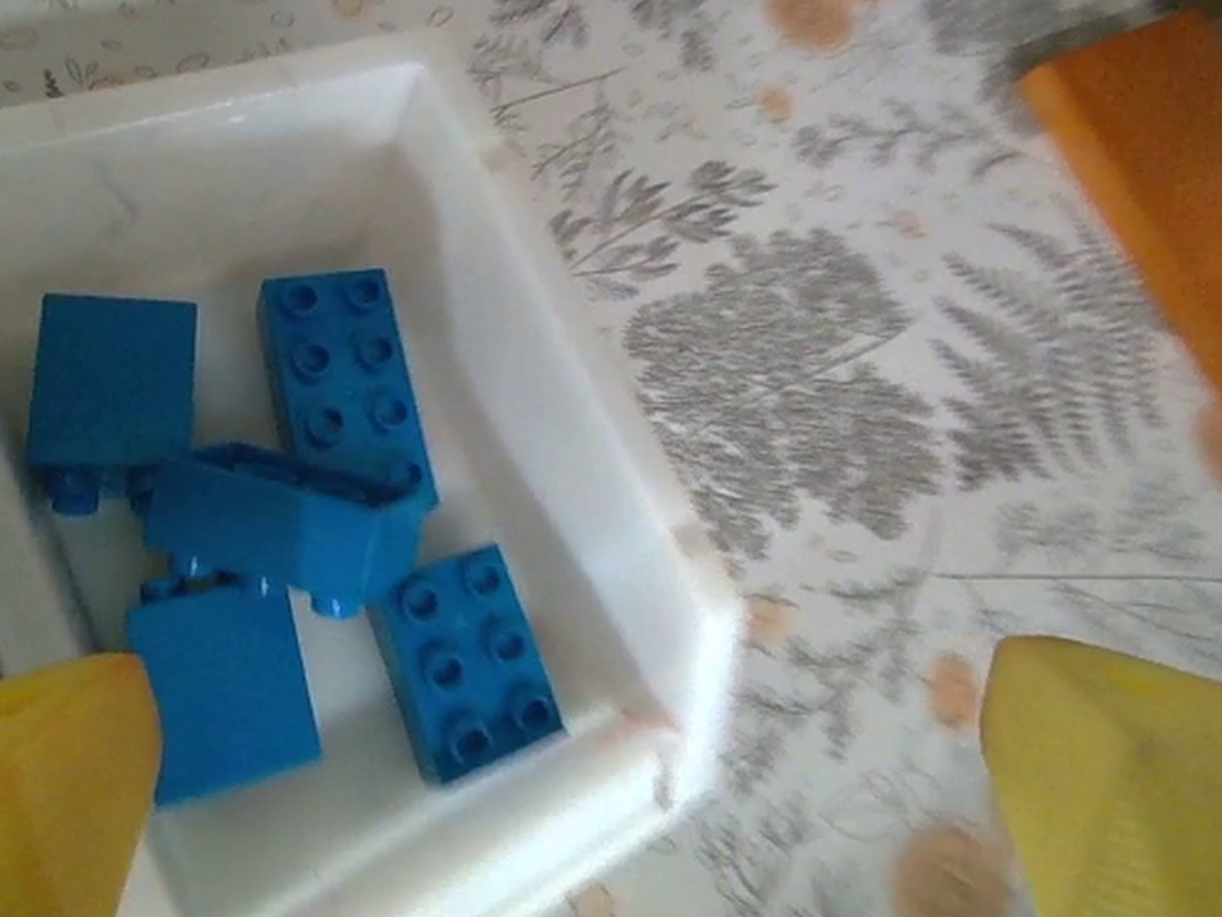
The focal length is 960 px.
Q: Express, in the camera's frame, the shift needed to bring the white bin at (193,188) to the location of the stray blue brick at (457,639): left/right, up/down, forward/back. [mm]
A: Right 55 millimeters, then down 102 millimeters, then forward 17 millimeters.
Q: Is the stray blue brick at (457,639) too wide to fit in a gripper that opens to 49 millimeters? Reply YES or NO.
A: NO.
